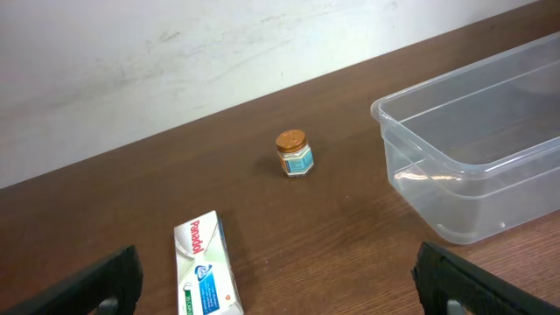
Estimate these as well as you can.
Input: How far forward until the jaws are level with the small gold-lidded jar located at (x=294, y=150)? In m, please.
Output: approximately 0.258 meters
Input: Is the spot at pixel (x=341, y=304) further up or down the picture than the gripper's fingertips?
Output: down
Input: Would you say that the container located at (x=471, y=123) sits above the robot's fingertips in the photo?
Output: yes
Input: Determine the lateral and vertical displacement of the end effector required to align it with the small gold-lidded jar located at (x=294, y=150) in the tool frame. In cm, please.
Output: right 1.7 centimeters, then down 7.7 centimeters
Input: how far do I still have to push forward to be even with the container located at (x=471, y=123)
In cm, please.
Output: approximately 24.3 centimeters
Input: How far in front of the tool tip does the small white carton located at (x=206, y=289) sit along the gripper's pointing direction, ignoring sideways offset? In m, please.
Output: approximately 0.101 meters
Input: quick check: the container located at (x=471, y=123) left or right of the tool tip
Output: right
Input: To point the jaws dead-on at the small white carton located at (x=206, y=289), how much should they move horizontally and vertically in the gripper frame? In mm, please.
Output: left 64 millimeters, then down 140 millimeters
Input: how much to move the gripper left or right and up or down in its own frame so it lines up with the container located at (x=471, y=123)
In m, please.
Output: right 0.222 meters, then down 0.037 meters
